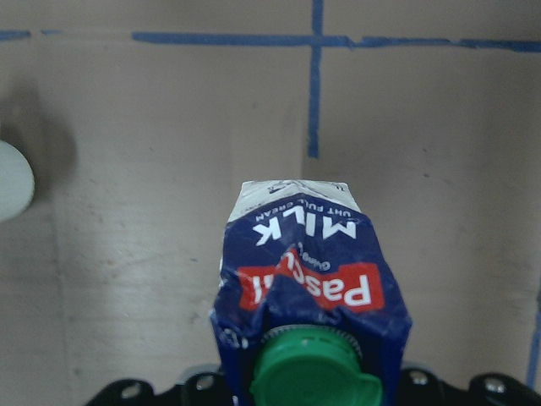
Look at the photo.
Farther one, the spot at (208, 256) or the spot at (345, 200)?
(A) the spot at (208, 256) (B) the spot at (345, 200)
-> A
Farther one, the spot at (33, 249) or the spot at (286, 260)?
(A) the spot at (33, 249) (B) the spot at (286, 260)
-> A
Farther one, the spot at (507, 373) or the spot at (262, 372)?
(A) the spot at (507, 373) (B) the spot at (262, 372)
-> A
What's the distance from my viewpoint to the spot at (444, 371)?
(A) 20.9 cm (B) 40.7 cm
-> B
How far are the spot at (33, 249) and the spot at (444, 371) from each other?
(A) 26.3 cm (B) 43.2 cm
-> B
